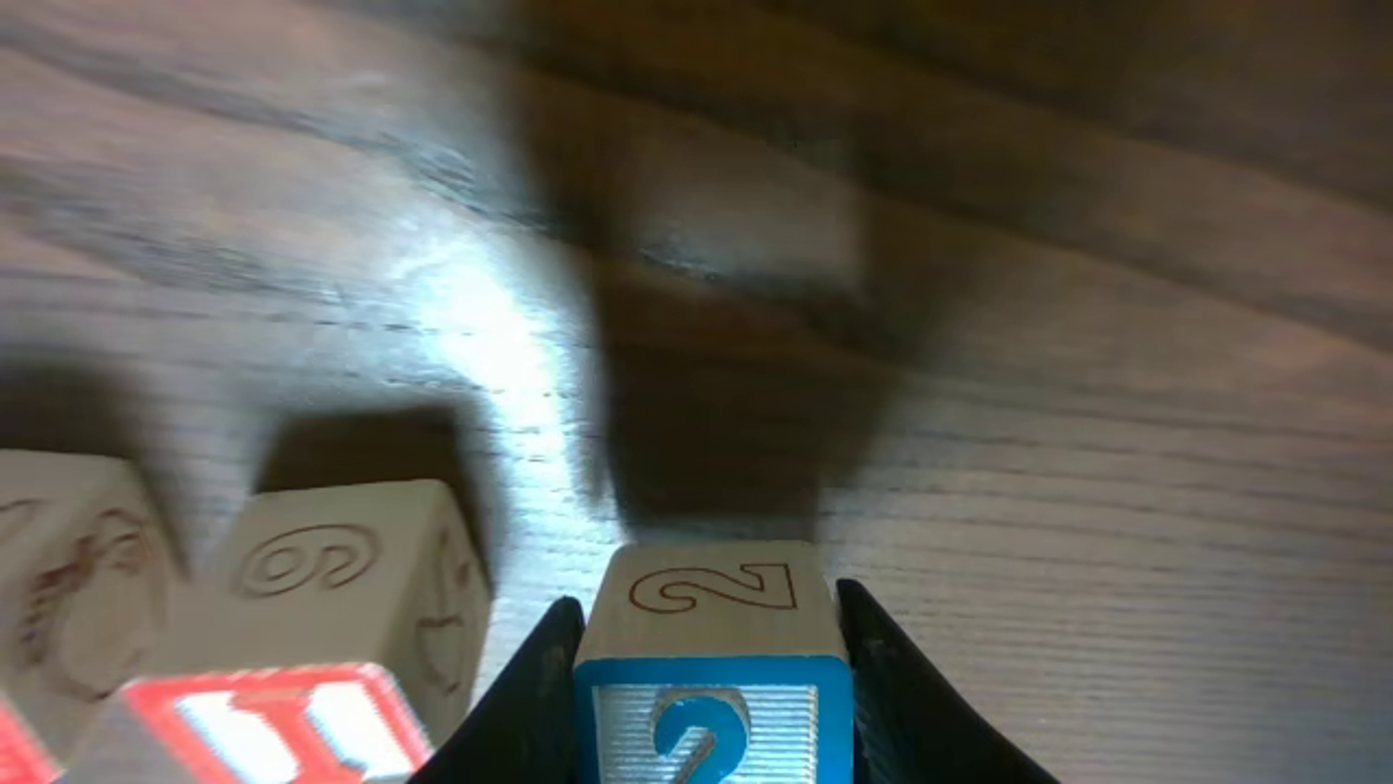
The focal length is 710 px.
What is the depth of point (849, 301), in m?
0.087
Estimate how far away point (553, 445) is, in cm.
9.8
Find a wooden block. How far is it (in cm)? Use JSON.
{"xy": [90, 573], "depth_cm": 9.0}
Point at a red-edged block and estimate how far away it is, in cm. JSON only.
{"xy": [301, 726], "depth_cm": 8.2}
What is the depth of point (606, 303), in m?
0.086
